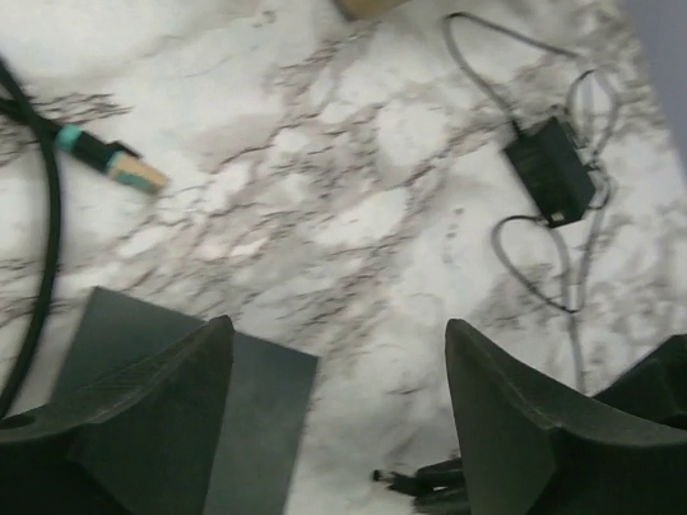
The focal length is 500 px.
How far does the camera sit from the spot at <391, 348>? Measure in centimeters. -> 28.3
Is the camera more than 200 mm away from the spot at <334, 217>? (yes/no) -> yes
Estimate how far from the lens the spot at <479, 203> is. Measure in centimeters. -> 34.7
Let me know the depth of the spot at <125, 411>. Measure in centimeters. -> 8.3
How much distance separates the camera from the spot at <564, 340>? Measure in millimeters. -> 370
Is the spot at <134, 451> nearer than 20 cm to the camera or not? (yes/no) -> yes
